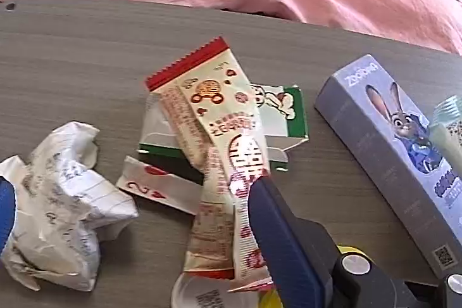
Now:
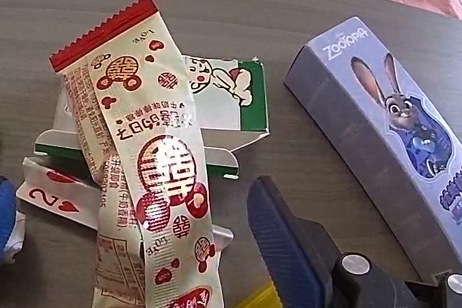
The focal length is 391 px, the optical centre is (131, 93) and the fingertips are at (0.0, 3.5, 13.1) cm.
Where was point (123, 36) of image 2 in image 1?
[205, 65]
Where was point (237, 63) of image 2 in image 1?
[282, 88]
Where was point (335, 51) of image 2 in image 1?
[353, 80]
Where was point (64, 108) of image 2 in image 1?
[157, 119]
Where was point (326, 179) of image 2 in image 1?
[346, 179]
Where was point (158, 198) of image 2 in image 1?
[242, 175]
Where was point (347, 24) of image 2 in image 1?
[362, 60]
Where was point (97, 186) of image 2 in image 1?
[191, 173]
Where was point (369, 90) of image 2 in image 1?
[379, 109]
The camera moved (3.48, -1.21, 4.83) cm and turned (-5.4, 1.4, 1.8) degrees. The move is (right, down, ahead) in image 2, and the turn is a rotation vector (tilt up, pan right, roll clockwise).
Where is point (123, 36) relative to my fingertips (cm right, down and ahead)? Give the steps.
In image 1: (205, 65)
Lens distortion: small
With the camera's turn undone = (205, 65) rotated by (5.4, -1.4, -1.8) degrees = (194, 26)
Parallax in x = 194 − 123 = 71 px
Pixels from centre = 194 − 131 = 63 px
Depth = (focal length × move right − pixels from centre × move ahead) / parallax = (391 × 3.48 − 63 × 4.83) / 71 = (1360.68 − 304.29) / 71 = 1056.39 / 71 = 14.9 cm
Right of the camera = (x − centre x) × depth / focal length = (123 − 131) × 14.9 / 391 = -0.3 cm
Down from the camera = (y − centre y) × depth / focal length = (36 − 93) × 14.9 / 391 = -2.2 cm
From the fingertips = (right, down, depth) − fingertips = (-0.3, -2.2, 14.9) − (0.0, 3.5, 13.1) = (-0.3, -5.7, 1.8) cm
Between the fingers? no
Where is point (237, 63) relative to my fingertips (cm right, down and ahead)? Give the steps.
In image 1: (282, 88)
Lens distortion: too large to triangulate
Depth by eye ≈ 16.0 cm
Right of the camera ≈ 4.5 cm
Down from the camera ≈ -1.3 cm
From the fingertips = (right, down, depth) − fingertips = (4.5, -1.3, 16.0) − (0.0, 3.5, 13.1) = (4.5, -4.8, 2.9) cm
Between the fingers? no
